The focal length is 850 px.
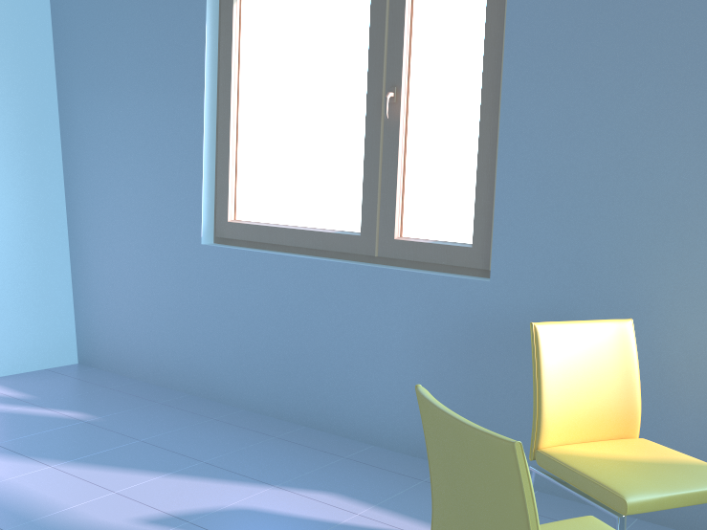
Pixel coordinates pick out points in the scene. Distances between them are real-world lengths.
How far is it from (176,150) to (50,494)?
1.73m

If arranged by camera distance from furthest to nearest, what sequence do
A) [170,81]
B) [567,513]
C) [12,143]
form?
[12,143], [170,81], [567,513]

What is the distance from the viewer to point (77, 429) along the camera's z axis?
3440 millimetres

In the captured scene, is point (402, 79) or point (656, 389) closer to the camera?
point (656, 389)

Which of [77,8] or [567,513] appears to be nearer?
[567,513]

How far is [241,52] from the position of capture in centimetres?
379

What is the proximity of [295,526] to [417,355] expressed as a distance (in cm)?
87

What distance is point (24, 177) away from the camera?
14.1 feet

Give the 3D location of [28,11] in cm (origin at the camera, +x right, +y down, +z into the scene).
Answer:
(-164, -128, 434)

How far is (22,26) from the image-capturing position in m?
4.31

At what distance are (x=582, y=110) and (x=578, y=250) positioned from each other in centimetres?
46

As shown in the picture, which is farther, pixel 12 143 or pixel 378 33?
pixel 12 143

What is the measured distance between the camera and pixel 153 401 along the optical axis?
3.87m

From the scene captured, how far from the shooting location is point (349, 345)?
3.41m

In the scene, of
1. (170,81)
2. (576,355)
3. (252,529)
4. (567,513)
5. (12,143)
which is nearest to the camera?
(576,355)

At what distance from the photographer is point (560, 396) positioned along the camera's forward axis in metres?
2.29

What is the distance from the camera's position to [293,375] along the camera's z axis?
142 inches

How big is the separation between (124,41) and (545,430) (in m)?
2.88

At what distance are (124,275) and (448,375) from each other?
187 cm

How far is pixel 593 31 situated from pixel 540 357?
1131 mm

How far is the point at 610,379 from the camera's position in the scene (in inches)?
92.8

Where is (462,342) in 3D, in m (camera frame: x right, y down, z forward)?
(0.40, 0.28, 3.09)

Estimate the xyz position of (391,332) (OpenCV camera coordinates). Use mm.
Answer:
(149, 261, 3277)
